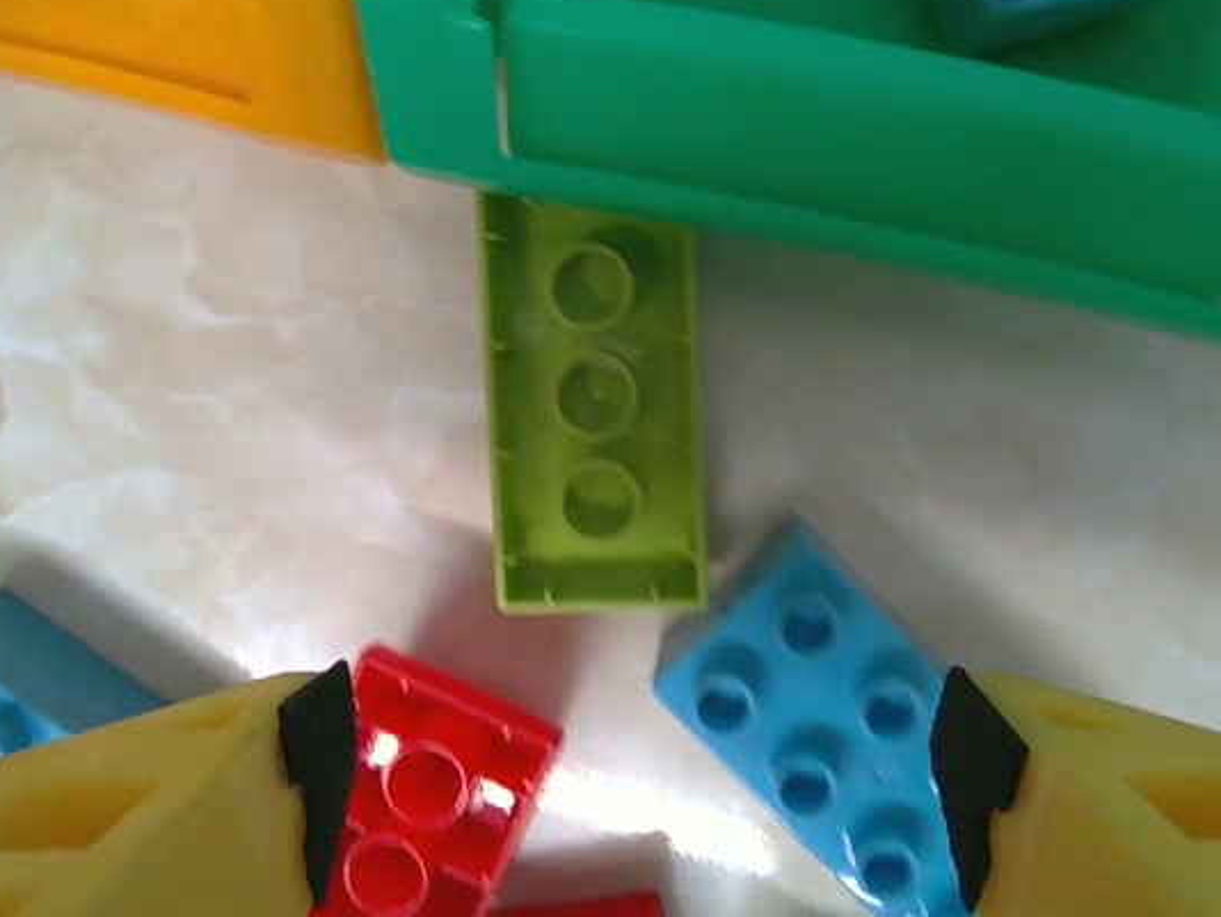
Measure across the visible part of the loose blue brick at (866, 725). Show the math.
Actual size ≈ 3.2 cm
Endpoints: (773, 814), (934, 662)
Size in pixels = √((934 − 773)² + (814 − 662)²) = 221 px
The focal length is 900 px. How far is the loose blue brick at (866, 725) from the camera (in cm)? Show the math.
Depth = focal length × actual size ÷ size in pixels = 900 × 3.2 ÷ 221 = 13.0 cm
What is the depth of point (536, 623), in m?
0.150
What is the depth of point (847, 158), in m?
0.101
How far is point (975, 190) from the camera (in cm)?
10.0
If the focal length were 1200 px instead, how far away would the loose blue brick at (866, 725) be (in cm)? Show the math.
Depth = focal length × actual size ÷ size in pixels = 1200 × 3.2 ÷ 221 = 17.4 cm
